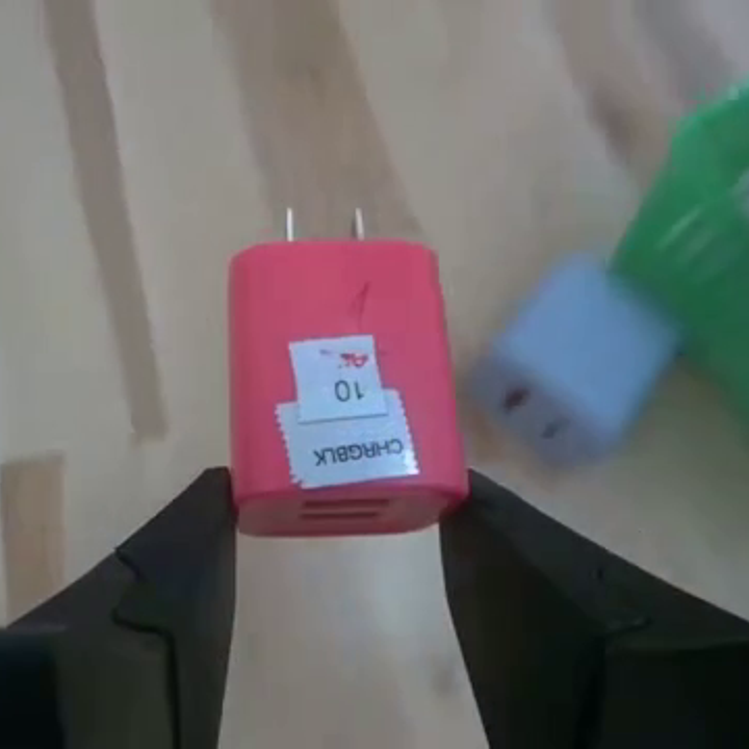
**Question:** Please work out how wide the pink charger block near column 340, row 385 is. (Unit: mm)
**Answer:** Around 31 millimetres.

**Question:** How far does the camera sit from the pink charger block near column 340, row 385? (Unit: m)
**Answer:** Around 0.091 metres.

